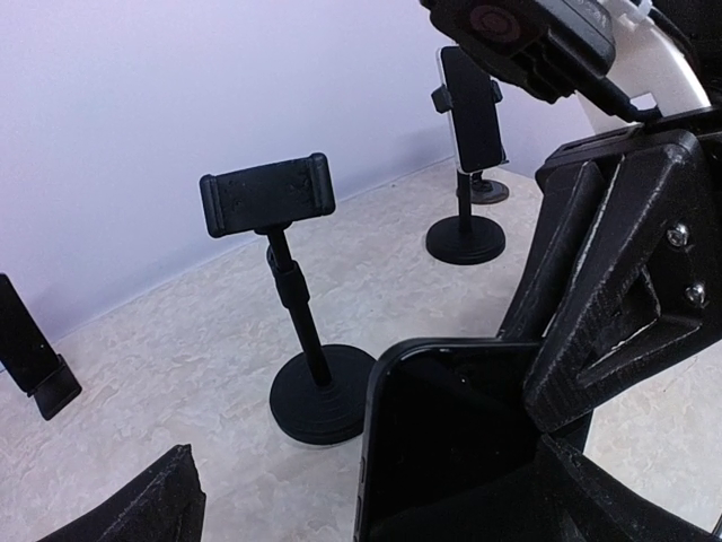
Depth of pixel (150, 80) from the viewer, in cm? about 48.3 centimeters
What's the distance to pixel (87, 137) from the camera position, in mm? about 462 millimeters
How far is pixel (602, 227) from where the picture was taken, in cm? about 9.0 centimeters
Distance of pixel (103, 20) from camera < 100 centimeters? yes
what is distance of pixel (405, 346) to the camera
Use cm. about 8.6 centimeters
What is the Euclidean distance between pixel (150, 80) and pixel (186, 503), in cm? about 58.8 centimeters
